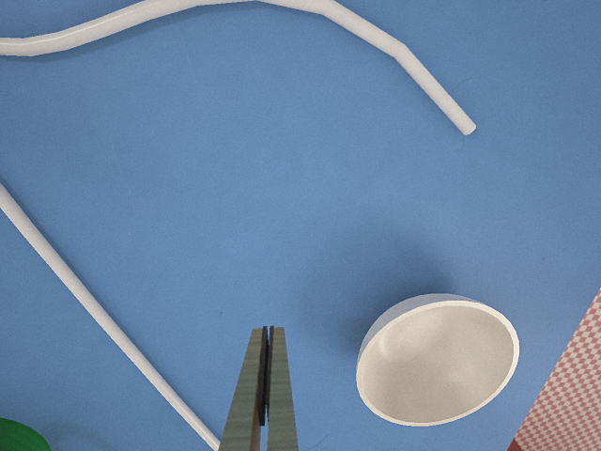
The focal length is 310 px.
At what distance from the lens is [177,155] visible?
0.15 meters

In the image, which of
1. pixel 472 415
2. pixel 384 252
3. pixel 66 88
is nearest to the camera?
pixel 66 88

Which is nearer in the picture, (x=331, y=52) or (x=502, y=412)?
(x=331, y=52)

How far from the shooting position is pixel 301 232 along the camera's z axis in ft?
0.55

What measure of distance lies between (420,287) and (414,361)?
0.06 meters

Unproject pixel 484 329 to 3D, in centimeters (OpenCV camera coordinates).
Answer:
(10.8, 6.1, 18.1)

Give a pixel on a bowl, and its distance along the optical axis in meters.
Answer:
[435, 359], 0.202 meters

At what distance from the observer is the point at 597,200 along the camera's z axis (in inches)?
6.75

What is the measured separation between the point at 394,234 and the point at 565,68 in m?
0.11

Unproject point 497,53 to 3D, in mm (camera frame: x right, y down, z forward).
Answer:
(90, -79, 141)

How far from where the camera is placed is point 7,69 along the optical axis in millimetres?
132

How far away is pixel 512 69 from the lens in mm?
144

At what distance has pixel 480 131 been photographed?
6.04 inches

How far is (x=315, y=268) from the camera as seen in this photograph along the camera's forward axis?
17.7 centimetres

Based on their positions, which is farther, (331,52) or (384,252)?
(384,252)

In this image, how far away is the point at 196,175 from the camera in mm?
153

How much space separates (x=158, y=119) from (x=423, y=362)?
21.2 centimetres

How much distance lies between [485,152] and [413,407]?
157mm
